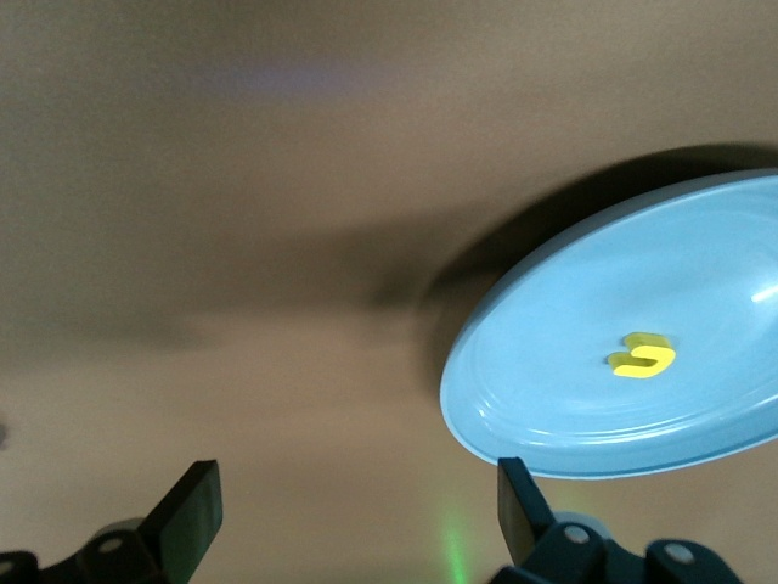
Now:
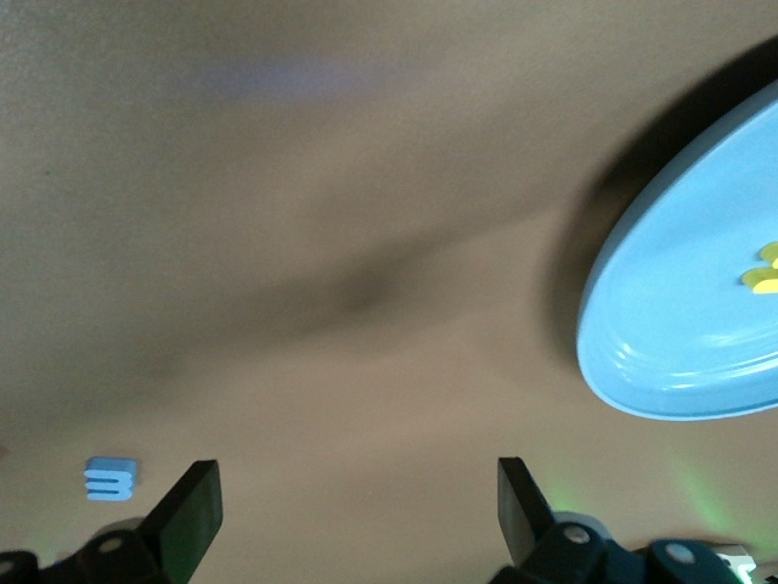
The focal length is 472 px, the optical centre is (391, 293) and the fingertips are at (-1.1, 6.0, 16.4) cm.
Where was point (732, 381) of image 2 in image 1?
[581, 447]
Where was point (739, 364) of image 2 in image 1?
[590, 433]
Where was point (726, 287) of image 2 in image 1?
[591, 363]
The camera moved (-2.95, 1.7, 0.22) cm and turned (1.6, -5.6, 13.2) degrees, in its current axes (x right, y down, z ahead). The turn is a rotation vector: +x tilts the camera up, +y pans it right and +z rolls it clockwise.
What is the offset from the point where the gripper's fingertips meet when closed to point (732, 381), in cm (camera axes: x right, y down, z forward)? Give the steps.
Match in image 1: (581, 447)
Lens distortion: small
Without the rotation = (581, 447) rotated by (-1.6, 5.6, -13.2) degrees = (673, 414)
Shift in x = 673 − 732 = -59 px
Pixels from centre = 673 − 391 = 282 px
Depth = (focal length × move right − pixels from centre × move ahead) / shift = (472 × (-2.95) − 282 × 0.22) / (-59) = (-1392.4 − 62.04) / (-59) = -1454.44 / (-59) = 24.7 cm
Right of the camera ≈ 18.1 cm
Down from the camera ≈ 4.6 cm
Offset = (right, down, depth) − fingertips = (18.1, 4.6, 24.7) − (-1.1, 6.0, 16.4) = (19.2, -1.4, 8.3) cm
Would closing now pinch that exact spot? no
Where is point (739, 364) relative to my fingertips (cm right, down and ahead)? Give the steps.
Match in image 1: (590, 433)
Lens distortion: small
Without the rotation = (590, 433) rotated by (-1.6, 5.6, -13.2) degrees = (679, 397)
Shift in x = 679 − 739 = -60 px
Pixels from centre = 679 − 391 = 288 px
Depth = (focal length × move right − pixels from centre × move ahead) / shift = (472 × (-2.95) − 288 × 0.22) / (-60) = (-1392.4 − 63.36) / (-60) = -1455.76 / (-60) = 24.3 cm
Right of the camera ≈ 18.2 cm
Down from the camera ≈ 3.7 cm
Offset = (right, down, depth) − fingertips = (18.2, 3.7, 24.3) − (-1.1, 6.0, 16.4) = (19.3, -2.3, 7.9) cm
Would closing now pinch that exact spot? no
